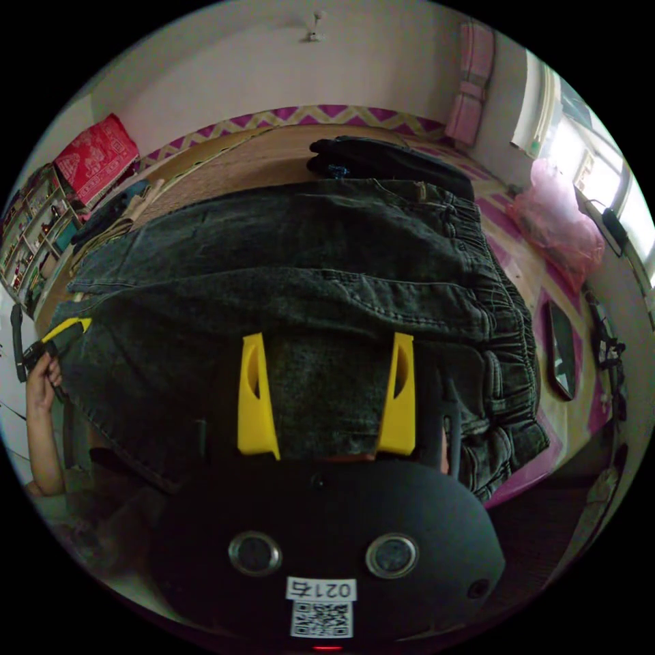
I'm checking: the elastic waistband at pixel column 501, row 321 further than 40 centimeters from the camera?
No

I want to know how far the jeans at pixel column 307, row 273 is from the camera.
Maybe 22.1 centimeters.

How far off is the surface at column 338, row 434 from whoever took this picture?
The depth is 17.7 centimeters.

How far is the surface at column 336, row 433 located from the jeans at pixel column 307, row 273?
About 17.8 centimeters, straight-line.

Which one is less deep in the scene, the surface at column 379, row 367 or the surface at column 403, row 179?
Should be the surface at column 379, row 367.

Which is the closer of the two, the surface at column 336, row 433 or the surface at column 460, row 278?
It's the surface at column 336, row 433.

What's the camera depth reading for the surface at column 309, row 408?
18.6 centimeters, roughly.

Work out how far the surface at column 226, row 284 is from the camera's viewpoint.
21.1 centimeters from the camera.

